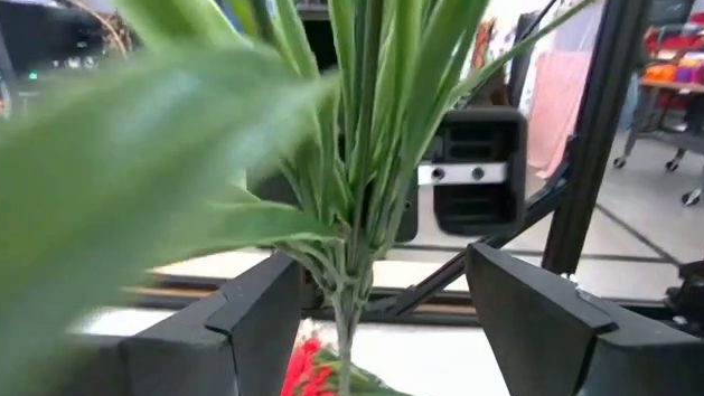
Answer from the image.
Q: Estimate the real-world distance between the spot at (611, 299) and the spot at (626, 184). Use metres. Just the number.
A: 3.753
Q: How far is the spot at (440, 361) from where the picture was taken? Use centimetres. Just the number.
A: 47.8
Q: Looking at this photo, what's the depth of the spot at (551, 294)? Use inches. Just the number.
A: 2.8
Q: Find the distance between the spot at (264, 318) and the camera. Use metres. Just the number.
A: 0.072
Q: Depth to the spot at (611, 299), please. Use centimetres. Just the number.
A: 58.5
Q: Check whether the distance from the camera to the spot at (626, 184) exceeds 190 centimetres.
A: yes
